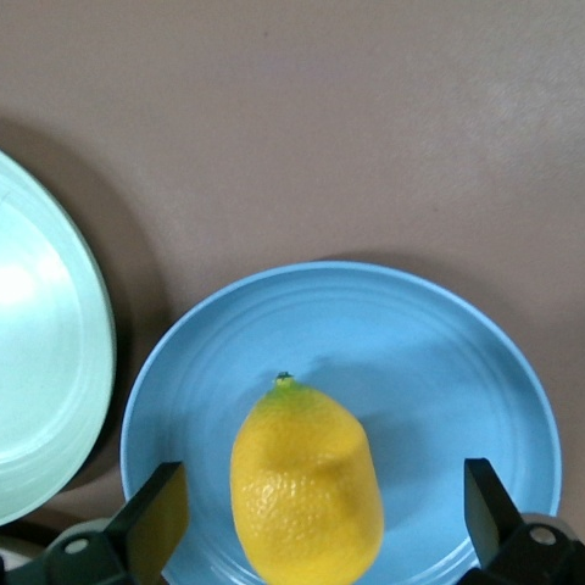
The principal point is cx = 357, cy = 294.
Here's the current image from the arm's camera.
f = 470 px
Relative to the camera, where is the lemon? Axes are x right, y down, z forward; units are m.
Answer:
-0.020, 0.073, 0.174
